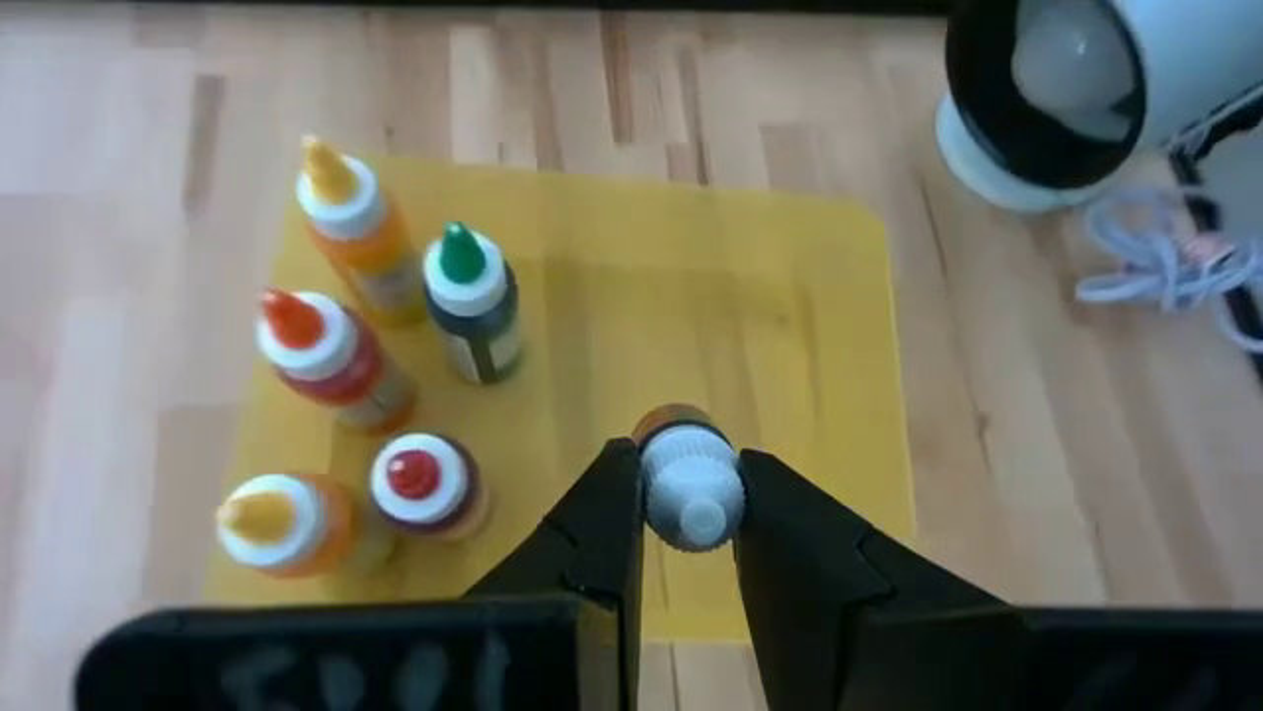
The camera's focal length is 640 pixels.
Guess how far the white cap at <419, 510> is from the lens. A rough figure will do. 20 centimetres
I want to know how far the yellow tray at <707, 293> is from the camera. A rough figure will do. 34 centimetres
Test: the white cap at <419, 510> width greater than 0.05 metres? no
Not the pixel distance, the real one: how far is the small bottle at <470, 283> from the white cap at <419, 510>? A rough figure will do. 8 centimetres
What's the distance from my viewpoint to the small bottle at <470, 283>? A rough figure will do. 22 centimetres
